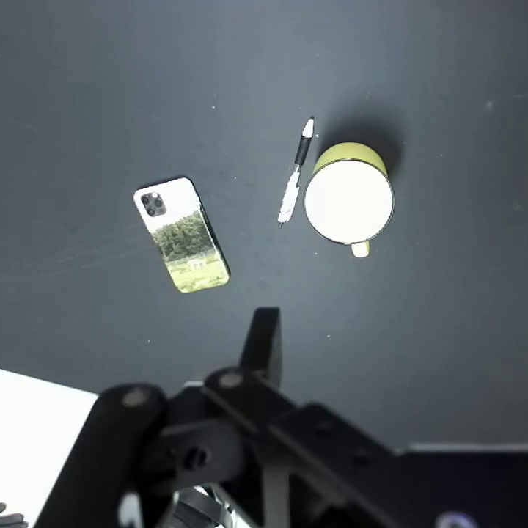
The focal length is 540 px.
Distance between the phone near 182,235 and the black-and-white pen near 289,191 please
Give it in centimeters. 15.0 cm
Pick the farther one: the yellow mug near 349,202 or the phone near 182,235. the phone
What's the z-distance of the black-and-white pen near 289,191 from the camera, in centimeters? 65.0 cm
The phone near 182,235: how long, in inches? 6.0 in
